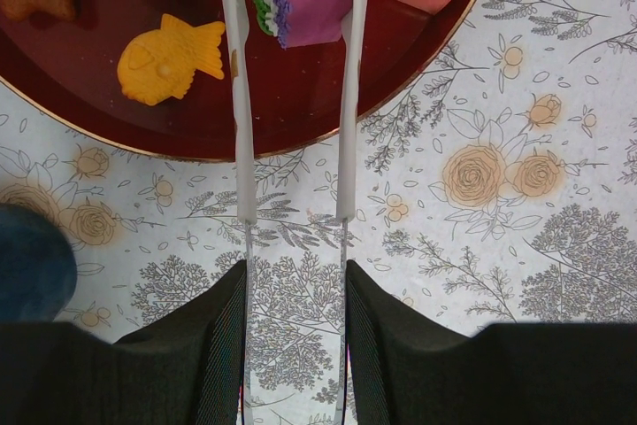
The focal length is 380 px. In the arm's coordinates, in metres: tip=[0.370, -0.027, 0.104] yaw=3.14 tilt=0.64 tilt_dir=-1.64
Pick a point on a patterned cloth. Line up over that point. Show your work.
Patterned cloth: pixel (514, 225)
Going straight down, the gripper lands at: (293, 212)
Offset right in the image ≈ 0.143 m
Offset up in the image ≈ -0.009 m
Image right, in the arm's axes = (cos(yaw), sin(yaw)) = (cos(3.14), sin(3.14)) = (-1.000, 0.002)
Image up, in the arm's axes = (-sin(yaw), cos(yaw)) = (-0.002, -1.000)
Move = offset right × image right + offset up × image up = 0.143 × (-1.000, 0.002) + (-0.009) × (-0.002, -1.000) = (-0.143, 0.009) m
Target = tip + move = (0.370, -0.027) + (-0.143, 0.009) = (0.227, -0.018) m
Length of the move = √((-0.143)² + 0.009²) = 0.143 m
Lined up to begin with (within 0.02 m)? 0.143 ≥ 0.02, so no
